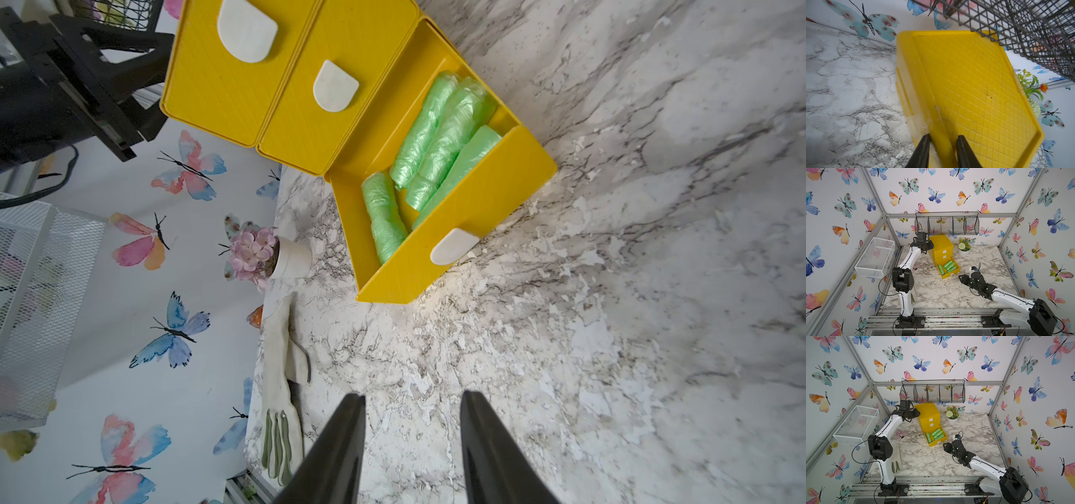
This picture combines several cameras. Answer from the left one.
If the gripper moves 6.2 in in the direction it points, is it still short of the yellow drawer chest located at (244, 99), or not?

yes

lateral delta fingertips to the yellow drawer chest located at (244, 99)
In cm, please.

left 14.2 cm

